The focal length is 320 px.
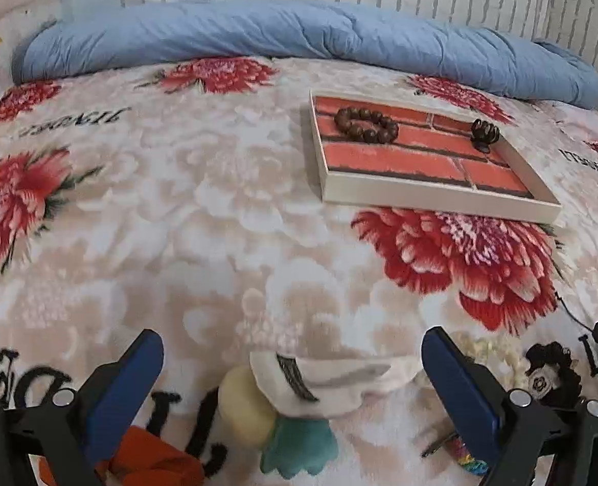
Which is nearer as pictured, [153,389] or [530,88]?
[153,389]

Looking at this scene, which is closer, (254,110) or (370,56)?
(254,110)

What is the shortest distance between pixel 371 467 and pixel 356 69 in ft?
2.51

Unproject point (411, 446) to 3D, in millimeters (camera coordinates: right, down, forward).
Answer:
(70, 125, 157)

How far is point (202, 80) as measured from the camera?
0.54m

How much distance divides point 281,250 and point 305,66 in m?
0.57

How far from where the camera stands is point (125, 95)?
0.50 metres

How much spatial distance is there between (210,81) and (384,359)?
0.57m

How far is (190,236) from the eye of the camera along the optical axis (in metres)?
0.26

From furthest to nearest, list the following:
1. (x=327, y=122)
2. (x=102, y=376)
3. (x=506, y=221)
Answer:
1. (x=327, y=122)
2. (x=506, y=221)
3. (x=102, y=376)

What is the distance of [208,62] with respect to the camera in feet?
2.10

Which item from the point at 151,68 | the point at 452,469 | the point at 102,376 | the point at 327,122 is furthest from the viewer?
the point at 151,68

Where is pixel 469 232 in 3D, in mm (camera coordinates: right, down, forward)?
(179, -11, 297)

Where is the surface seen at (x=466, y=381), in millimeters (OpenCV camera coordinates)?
(50, 41, 78)

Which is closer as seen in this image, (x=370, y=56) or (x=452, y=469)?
(x=452, y=469)

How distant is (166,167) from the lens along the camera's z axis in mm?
326

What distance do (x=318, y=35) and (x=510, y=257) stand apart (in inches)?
26.57

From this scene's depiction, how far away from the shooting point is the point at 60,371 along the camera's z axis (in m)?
0.16

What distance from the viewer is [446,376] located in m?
0.09

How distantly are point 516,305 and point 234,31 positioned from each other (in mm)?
782

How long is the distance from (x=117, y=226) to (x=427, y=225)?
0.30m

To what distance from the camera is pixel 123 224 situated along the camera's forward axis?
260 mm

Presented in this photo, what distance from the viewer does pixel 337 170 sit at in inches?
13.61
